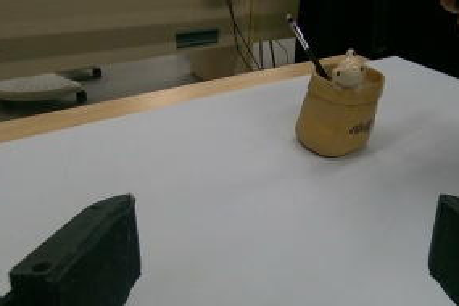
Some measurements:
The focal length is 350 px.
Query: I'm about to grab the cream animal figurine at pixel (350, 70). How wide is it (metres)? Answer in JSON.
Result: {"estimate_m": 0.026}
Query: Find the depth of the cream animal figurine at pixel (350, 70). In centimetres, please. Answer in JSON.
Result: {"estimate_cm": 31.0}
